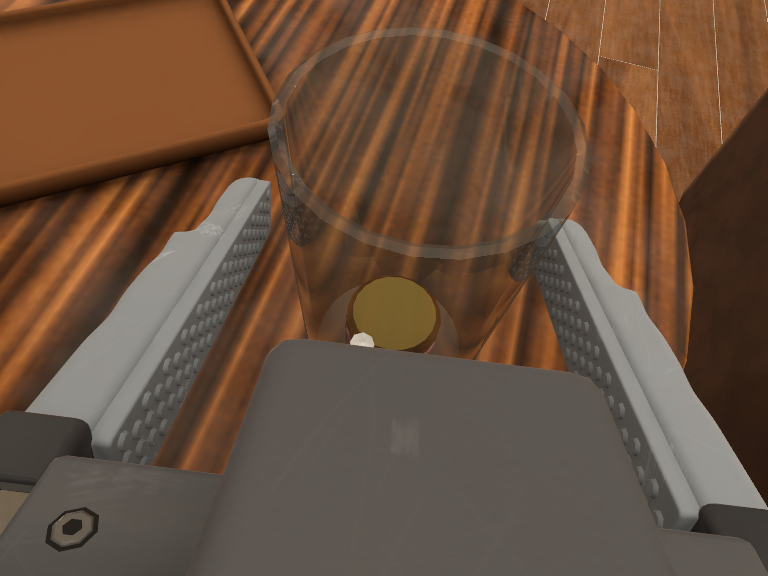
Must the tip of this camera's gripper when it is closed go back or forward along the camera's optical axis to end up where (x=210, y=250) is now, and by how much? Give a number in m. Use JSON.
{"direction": "back", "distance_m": 0.044}

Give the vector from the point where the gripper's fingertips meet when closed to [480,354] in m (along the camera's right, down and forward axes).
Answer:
(0.030, 0.045, 0.045)

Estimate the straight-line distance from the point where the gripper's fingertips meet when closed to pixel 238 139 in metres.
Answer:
0.12

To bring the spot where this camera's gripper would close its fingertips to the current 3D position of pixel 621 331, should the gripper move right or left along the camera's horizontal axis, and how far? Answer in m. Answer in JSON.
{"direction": "right", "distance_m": 0.043}

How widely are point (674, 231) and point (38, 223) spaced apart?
0.28 m

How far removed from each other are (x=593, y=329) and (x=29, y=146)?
24.6cm

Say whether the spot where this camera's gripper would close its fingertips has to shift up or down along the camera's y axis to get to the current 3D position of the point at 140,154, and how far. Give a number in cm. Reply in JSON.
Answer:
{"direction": "up", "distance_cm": 3.8}

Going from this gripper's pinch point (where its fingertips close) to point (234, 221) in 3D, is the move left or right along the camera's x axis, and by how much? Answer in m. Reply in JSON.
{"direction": "left", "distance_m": 0.044}

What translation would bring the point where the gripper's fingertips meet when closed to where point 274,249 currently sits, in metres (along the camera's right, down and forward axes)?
(-0.052, 0.003, 0.063)

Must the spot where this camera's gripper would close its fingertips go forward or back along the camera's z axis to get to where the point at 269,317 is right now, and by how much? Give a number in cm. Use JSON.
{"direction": "forward", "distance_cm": 4.6}

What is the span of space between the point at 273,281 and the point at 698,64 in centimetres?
151.0

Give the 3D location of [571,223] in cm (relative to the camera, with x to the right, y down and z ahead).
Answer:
(5.4, -1.9, 16.0)

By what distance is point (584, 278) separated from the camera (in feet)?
0.44

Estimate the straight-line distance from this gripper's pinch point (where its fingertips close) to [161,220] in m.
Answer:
0.12

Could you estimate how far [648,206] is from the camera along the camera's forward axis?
25.9 cm

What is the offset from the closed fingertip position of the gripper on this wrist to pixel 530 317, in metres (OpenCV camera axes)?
(0.052, 0.031, 0.055)

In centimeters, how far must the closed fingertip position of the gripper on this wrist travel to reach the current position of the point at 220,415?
9.3

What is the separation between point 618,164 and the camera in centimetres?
27.2

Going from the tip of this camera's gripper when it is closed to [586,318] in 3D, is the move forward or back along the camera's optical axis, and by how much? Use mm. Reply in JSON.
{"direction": "back", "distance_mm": 44}

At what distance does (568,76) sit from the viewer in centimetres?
30.5
